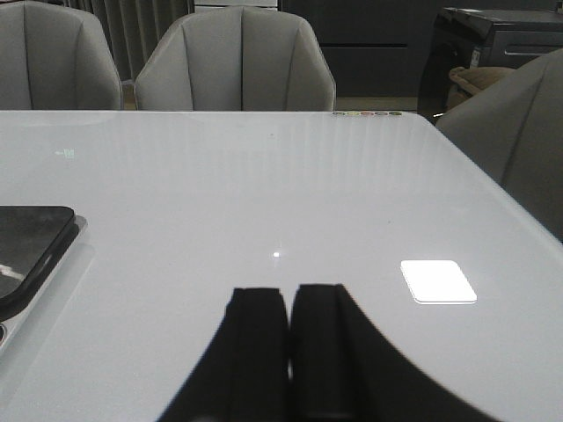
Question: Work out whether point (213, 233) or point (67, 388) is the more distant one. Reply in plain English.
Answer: Of point (213, 233) and point (67, 388), the more distant from the viewpoint is point (213, 233).

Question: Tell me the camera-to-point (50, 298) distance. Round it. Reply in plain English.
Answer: Measured from the camera, point (50, 298) is 37cm away.

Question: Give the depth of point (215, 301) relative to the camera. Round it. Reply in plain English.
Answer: Point (215, 301) appears at a camera distance of 38cm.

